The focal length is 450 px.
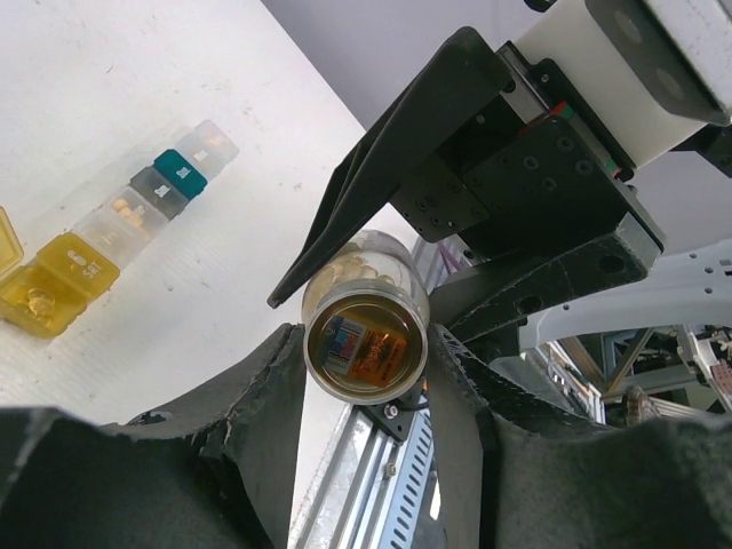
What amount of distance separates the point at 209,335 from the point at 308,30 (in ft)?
1.55

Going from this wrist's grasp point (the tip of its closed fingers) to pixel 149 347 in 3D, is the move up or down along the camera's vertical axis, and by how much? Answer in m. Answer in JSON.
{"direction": "down", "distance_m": 0.029}

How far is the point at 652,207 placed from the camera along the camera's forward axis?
62.1cm

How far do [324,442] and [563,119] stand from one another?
32.4cm

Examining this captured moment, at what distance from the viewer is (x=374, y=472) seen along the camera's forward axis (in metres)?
0.41

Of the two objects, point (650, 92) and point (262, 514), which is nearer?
point (262, 514)

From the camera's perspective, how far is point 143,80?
1.281ft

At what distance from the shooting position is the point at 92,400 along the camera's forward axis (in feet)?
0.89

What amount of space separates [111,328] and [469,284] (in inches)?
9.41

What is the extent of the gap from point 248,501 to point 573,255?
12.7 cm

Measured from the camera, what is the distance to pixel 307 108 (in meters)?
0.55

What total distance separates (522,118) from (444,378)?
0.310 ft

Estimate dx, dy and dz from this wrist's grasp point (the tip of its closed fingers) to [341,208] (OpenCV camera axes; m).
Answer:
(-0.009, -0.044, 0.017)

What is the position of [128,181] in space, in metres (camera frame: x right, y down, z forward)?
(-0.184, -0.076, 0.345)

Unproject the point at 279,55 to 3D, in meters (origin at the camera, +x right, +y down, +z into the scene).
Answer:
(-0.108, -0.278, 0.554)

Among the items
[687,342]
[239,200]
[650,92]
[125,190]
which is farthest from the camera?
[687,342]

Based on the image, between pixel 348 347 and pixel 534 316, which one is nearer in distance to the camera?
pixel 348 347

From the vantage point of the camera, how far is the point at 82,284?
0.27 m

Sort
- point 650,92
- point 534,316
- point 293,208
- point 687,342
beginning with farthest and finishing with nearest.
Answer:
point 687,342, point 293,208, point 534,316, point 650,92

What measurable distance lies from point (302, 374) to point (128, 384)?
8.25 inches

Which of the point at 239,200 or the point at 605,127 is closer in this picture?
the point at 605,127

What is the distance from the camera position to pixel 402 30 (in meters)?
0.58

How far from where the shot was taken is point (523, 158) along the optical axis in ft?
0.51

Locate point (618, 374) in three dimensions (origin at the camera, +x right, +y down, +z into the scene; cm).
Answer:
(136.7, 52.0, 241.5)

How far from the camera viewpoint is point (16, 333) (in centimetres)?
25.8

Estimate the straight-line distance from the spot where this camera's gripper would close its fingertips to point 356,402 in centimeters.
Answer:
2.3

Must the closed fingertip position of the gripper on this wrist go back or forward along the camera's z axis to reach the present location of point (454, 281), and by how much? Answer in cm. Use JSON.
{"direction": "forward", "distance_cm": 5.7}
